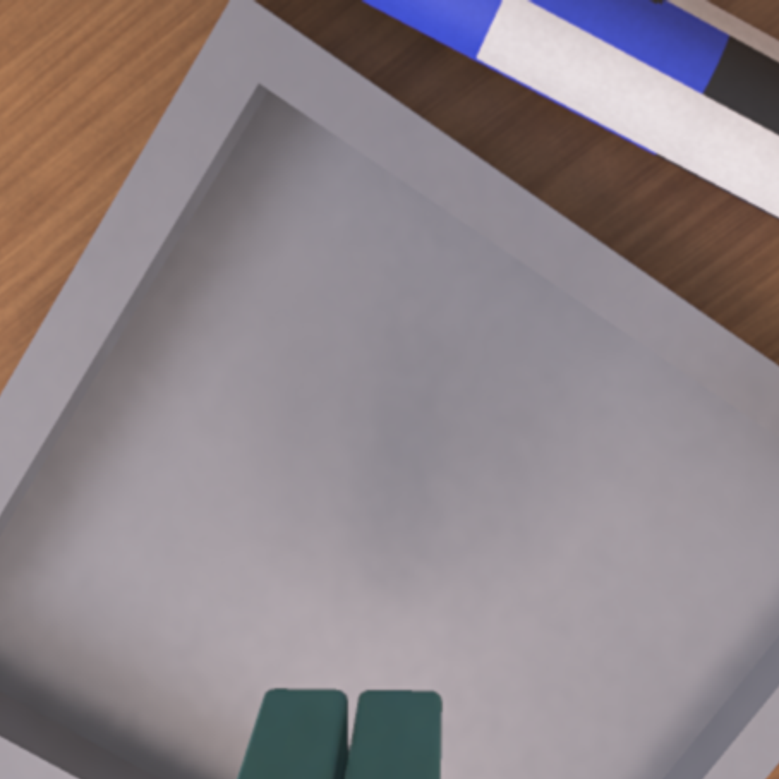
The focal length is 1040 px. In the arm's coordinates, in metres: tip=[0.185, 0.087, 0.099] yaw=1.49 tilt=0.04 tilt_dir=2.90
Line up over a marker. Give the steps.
Marker: pixel (738, 119)
Where the gripper would land: (374, 637)
Gap right in the picture ≈ 0.042 m
Gap up in the picture ≈ 0.072 m
Picture right, in the arm's axes = (cos(yaw), sin(yaw)) = (cos(1.49), sin(1.49)) = (0.081, 0.997)
Picture up, in the arm's axes = (-sin(yaw), cos(yaw)) = (-0.997, 0.081)
Move = gap right × picture right + gap up × picture up = 0.042 × (0.081, 0.997) + 0.072 × (-0.997, 0.081) = (-0.068, 0.048) m
New position = tip + move = (0.185, 0.087) + (-0.068, 0.048) = (0.117, 0.135) m
Distance to move = √((-0.068)² + 0.048²) = 0.083 m
Lined up before moving (within 0.02 m)? 0.083 ≥ 0.02, so no
